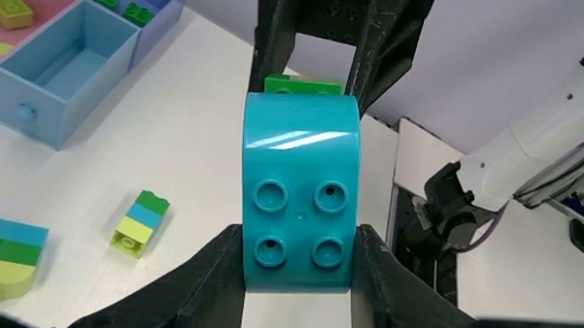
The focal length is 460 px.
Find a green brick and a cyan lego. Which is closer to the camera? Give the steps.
Green brick: at (158, 205), depth ≈ 47.8 cm
Cyan lego: at (300, 137), depth ≈ 12.0 cm
Depths: 12.0 < 47.8
Closer: cyan lego
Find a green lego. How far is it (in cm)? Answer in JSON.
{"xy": [276, 82], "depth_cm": 15.6}
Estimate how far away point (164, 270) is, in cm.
47.2
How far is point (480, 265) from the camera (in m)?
0.727
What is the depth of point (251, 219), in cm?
12.4
